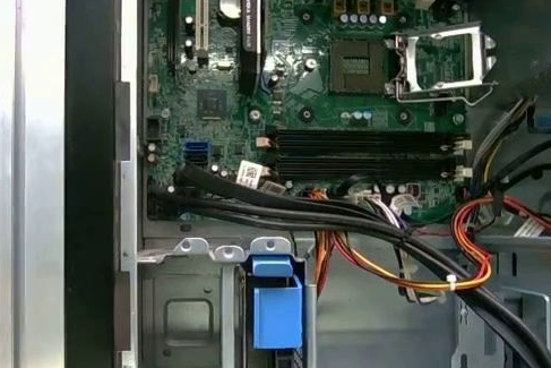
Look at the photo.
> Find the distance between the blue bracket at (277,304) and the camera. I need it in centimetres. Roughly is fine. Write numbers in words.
nineteen centimetres
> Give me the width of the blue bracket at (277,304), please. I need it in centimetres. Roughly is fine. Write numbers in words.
two centimetres
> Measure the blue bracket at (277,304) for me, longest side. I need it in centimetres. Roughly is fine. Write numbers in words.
four centimetres
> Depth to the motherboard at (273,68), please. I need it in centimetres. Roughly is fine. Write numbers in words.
thirty-four centimetres
